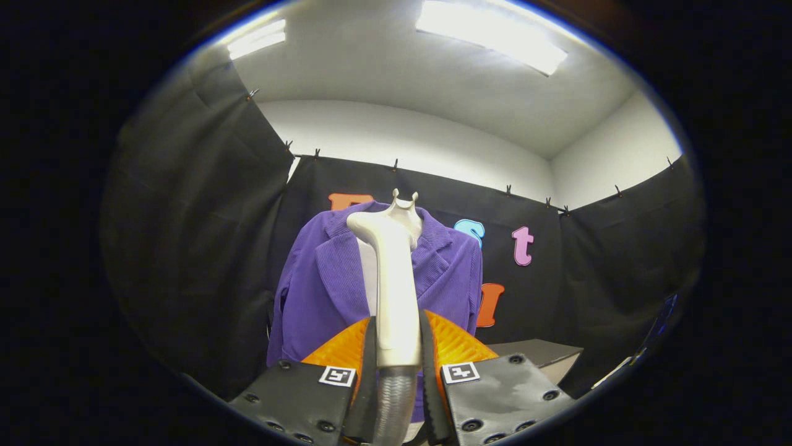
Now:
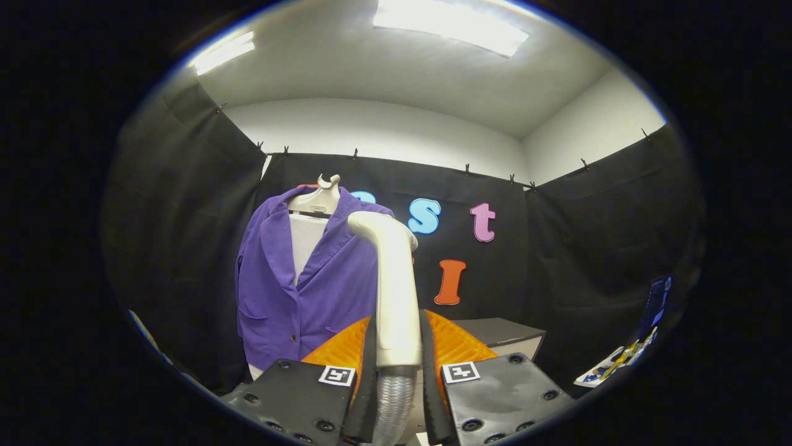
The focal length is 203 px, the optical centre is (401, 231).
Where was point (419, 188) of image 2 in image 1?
[462, 208]
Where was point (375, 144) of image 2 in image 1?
[411, 156]
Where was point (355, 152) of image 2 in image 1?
[395, 163]
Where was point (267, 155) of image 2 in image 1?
[295, 156]
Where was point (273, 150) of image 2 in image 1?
[302, 152]
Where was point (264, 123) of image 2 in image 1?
[293, 122]
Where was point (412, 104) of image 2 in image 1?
[445, 116]
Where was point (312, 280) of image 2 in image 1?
hidden
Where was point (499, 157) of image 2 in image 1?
[530, 178]
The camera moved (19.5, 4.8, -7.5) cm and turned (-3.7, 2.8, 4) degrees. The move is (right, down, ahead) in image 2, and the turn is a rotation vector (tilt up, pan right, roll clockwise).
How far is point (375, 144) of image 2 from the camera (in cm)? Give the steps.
Match in image 1: (411, 156)
Lens distortion: too large to triangulate
Depth ≈ 191.5 cm
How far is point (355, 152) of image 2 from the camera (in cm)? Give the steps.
Match in image 1: (395, 163)
Lens distortion: too large to triangulate
Depth ≈ 137.8 cm
